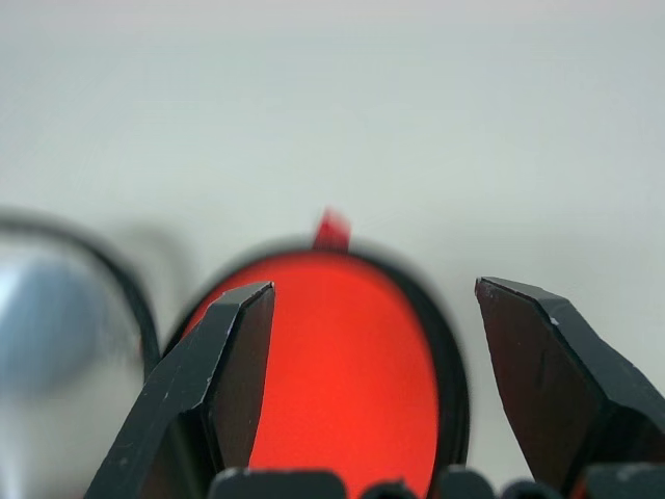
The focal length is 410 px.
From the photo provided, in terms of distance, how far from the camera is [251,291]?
0.088m

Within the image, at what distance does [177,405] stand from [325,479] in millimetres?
24

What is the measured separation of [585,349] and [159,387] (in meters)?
0.068

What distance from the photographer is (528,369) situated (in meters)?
0.077

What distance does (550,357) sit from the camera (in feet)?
0.229

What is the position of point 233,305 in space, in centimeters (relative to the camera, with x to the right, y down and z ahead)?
(-1.8, 1.1, 7.8)

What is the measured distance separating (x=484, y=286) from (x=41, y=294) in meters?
0.225

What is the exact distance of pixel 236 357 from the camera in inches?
2.78

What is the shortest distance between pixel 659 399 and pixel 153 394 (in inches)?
2.94

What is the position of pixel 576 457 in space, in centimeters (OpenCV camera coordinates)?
(4.0, 3.3, 6.4)

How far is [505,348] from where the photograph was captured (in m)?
0.087

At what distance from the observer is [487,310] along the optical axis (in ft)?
0.322

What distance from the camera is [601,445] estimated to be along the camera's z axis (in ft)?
0.201

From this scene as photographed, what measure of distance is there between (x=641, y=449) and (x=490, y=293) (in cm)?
4.3

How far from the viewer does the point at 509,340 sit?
85 millimetres

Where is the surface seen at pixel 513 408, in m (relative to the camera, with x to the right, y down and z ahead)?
(0.037, 0.032, 0.081)

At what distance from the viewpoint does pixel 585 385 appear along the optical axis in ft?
0.204

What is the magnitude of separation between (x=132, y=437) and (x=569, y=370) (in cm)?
6.7
